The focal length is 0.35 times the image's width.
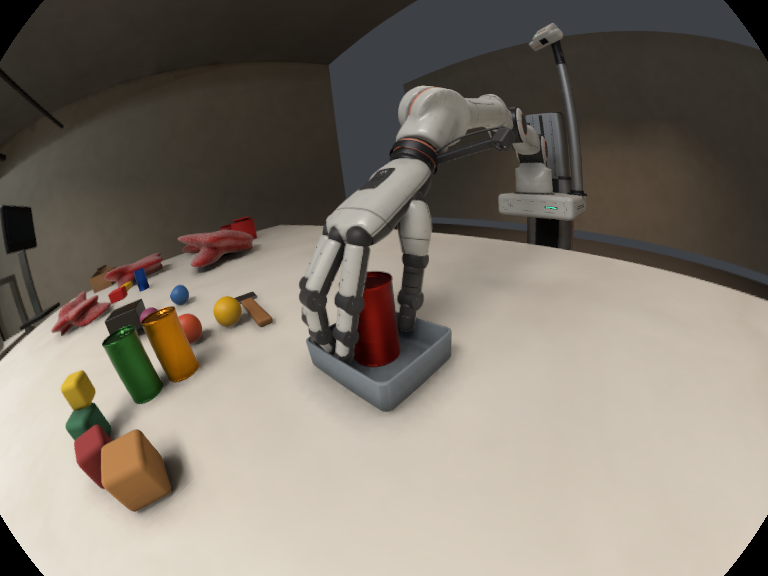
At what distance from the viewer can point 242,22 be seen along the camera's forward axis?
2.23m

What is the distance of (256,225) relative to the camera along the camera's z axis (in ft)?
15.29

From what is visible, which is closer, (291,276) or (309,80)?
(291,276)

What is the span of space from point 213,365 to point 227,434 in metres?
0.16

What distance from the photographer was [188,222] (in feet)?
12.48

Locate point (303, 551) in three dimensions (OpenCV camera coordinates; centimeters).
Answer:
(-5.5, 18.1, 11.5)

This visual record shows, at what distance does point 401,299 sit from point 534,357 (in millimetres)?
180

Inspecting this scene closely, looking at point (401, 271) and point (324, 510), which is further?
point (401, 271)

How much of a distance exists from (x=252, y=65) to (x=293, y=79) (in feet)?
3.15

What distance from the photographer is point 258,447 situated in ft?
0.68

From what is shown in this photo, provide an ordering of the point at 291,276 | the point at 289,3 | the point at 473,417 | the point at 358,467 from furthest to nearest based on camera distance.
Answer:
the point at 289,3, the point at 291,276, the point at 473,417, the point at 358,467

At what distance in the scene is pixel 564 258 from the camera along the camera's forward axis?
0.60m

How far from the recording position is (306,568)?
102 millimetres

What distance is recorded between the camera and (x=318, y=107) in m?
4.77

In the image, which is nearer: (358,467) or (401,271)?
(358,467)

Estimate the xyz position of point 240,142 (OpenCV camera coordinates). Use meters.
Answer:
(-2.690, -2.727, 4.027)

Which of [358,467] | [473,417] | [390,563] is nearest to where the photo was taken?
[390,563]

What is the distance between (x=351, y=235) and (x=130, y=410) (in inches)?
15.80

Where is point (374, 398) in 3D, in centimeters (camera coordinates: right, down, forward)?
(-0.9, 10.6, 24.3)

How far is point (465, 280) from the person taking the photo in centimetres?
54.3

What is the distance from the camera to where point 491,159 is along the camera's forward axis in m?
5.42

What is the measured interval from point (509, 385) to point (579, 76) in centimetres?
620.3

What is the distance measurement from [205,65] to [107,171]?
2.65 metres
